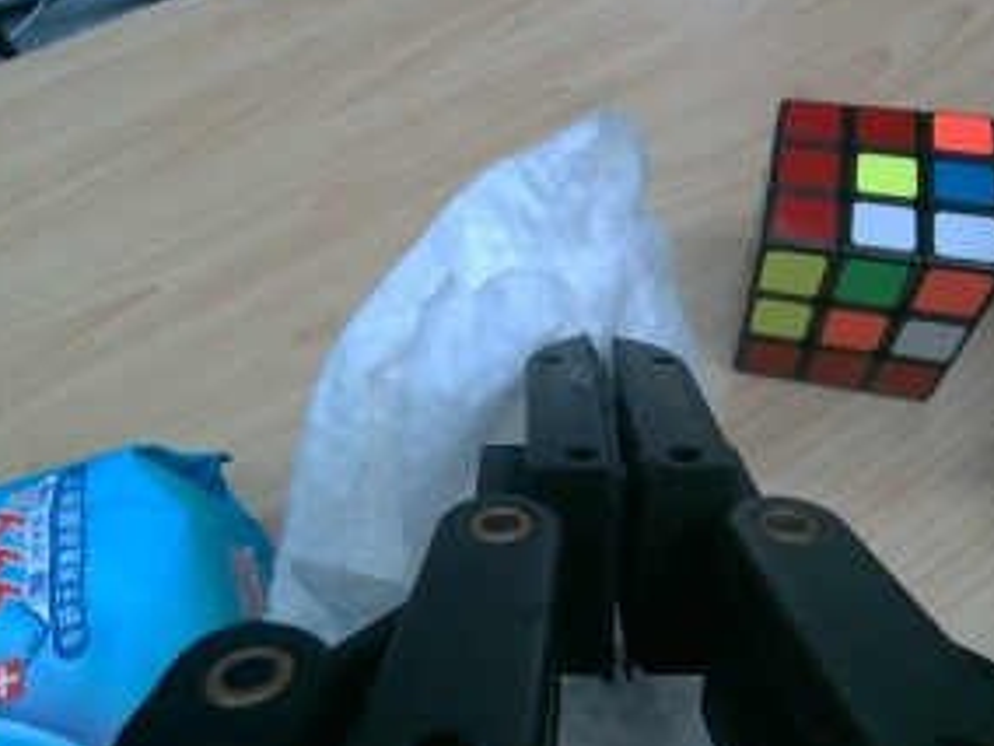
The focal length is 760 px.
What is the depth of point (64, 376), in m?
0.254
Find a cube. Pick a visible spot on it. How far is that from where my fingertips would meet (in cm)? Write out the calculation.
Where the fingertips would meet: at (593, 429), depth ~ 11.4 cm
Cube: at (880, 260), depth ~ 17.9 cm
Ahead = object depth - fingertip depth = 17.9 - 11.4 = 6.5 cm
Right of the fingertips ~ 7.3 cm
Down from the fingertips ~ -3.5 cm
Straight-line distance = sqrt(ahead**2 + right**2 + down**2) = sqrt(6.5**2 + 7.3**2 + (-3.5)**2) = 10.4 cm
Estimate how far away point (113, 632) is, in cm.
13.6
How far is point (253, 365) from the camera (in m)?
0.248
